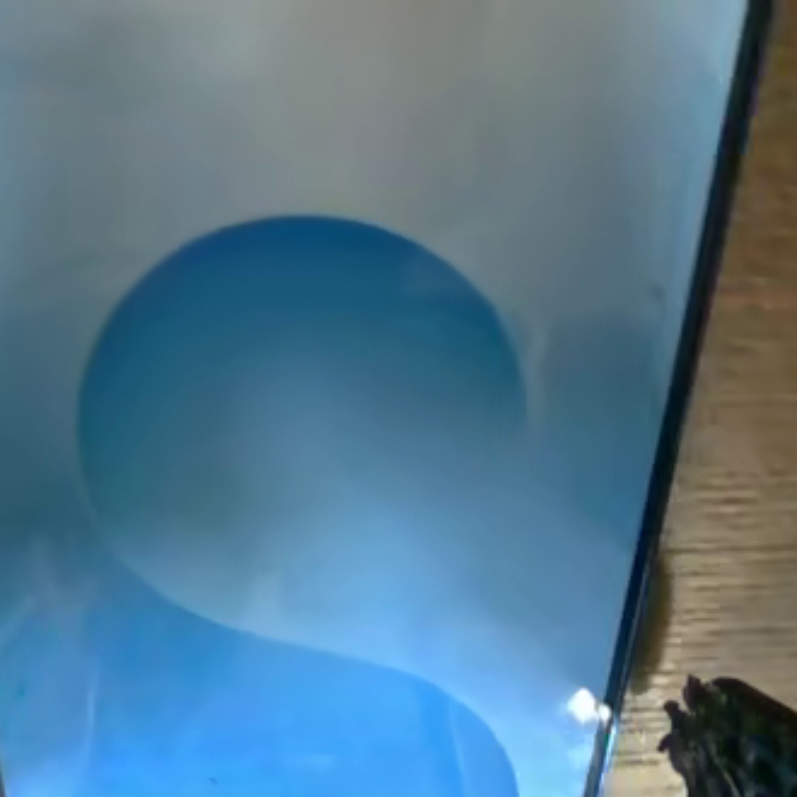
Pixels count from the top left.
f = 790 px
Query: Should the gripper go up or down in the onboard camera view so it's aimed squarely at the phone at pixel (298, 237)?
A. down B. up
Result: B. up
